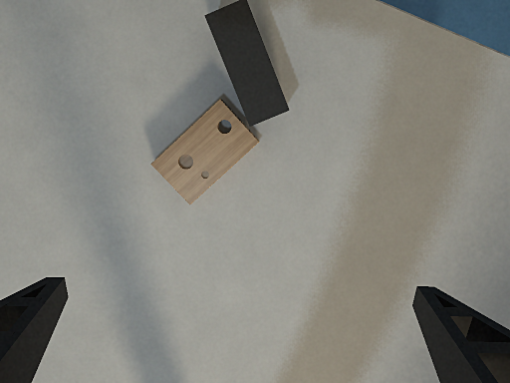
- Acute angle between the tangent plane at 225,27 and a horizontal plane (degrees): 0°
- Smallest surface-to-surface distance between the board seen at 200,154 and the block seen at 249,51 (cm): 0.5 cm
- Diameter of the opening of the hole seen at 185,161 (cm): 1.4 cm
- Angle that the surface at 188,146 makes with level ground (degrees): 0°
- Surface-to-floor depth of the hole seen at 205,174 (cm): 0.3 cm
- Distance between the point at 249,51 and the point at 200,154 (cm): 11.3 cm
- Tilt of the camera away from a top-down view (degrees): 11°
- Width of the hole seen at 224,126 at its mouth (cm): 1.3 cm
